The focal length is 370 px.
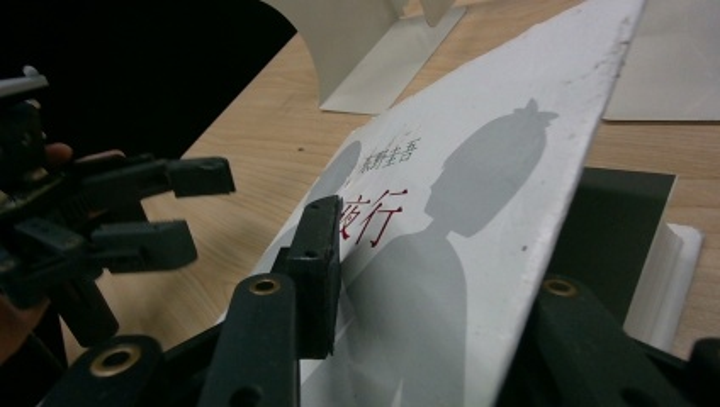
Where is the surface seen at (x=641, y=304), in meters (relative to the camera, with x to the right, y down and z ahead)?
(0.091, 0.033, 0.119)

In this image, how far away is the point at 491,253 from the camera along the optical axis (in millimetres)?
69

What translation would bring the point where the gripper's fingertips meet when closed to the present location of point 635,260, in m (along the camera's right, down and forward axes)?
(0.081, 0.012, 0.007)

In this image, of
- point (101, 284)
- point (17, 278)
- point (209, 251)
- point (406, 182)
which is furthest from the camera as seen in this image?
point (101, 284)

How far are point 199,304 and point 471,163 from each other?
23.6 cm

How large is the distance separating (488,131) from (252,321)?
0.224 feet

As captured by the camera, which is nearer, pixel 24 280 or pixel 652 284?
pixel 652 284

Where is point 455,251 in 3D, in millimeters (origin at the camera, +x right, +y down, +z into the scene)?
(20, 10, 77)

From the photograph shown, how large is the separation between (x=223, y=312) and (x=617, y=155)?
0.770 ft

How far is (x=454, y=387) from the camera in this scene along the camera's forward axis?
6.0 centimetres

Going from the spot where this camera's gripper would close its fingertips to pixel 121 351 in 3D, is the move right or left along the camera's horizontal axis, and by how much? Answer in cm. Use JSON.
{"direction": "left", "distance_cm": 4.5}

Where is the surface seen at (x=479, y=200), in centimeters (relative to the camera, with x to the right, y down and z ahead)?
(2.6, 0.0, 7.9)

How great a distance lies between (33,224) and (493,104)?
0.208 meters

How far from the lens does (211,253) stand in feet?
0.964

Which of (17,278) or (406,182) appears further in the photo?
(17,278)

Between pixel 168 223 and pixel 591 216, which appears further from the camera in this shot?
pixel 168 223

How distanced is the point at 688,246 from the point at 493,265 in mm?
105

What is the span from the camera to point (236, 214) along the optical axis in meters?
0.311

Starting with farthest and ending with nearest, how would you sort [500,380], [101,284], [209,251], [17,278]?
[101,284], [209,251], [17,278], [500,380]

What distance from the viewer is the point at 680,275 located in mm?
121

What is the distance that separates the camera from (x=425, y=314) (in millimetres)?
73

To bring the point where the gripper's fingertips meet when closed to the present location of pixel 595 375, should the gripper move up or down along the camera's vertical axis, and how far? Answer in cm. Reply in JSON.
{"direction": "down", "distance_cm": 1.7}

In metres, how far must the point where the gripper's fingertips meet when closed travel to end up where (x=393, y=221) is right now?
0.006

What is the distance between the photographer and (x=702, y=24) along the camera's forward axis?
17.5 centimetres

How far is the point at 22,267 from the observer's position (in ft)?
0.502

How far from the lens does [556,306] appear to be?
64 mm

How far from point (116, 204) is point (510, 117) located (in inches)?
8.91
